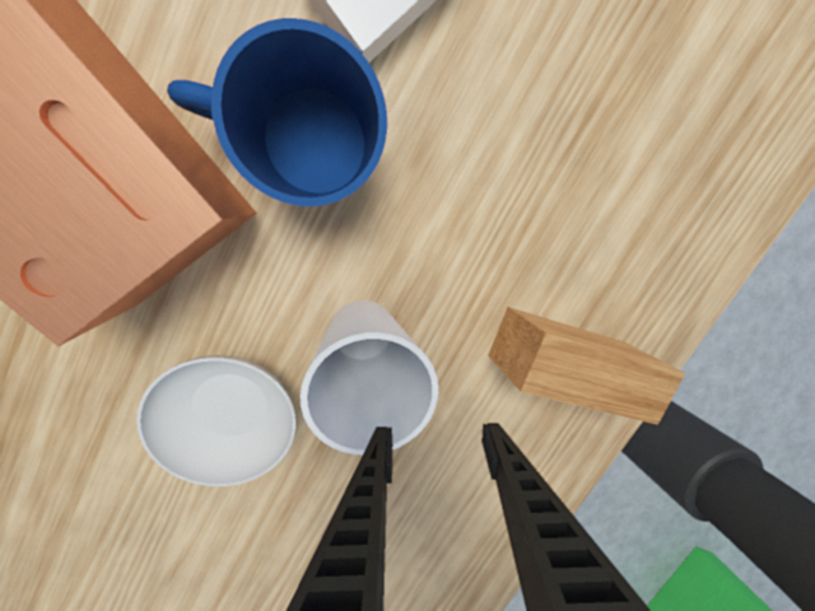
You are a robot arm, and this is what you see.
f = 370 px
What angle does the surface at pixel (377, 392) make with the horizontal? 83 deg.
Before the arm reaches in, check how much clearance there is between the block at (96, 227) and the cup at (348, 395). 7.7 centimetres.
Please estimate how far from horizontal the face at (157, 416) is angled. 52 deg.
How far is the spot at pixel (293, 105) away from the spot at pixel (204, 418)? 22.8 centimetres.
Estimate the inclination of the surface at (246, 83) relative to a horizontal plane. 89 deg.
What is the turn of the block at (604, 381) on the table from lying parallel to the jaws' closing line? 21 deg.
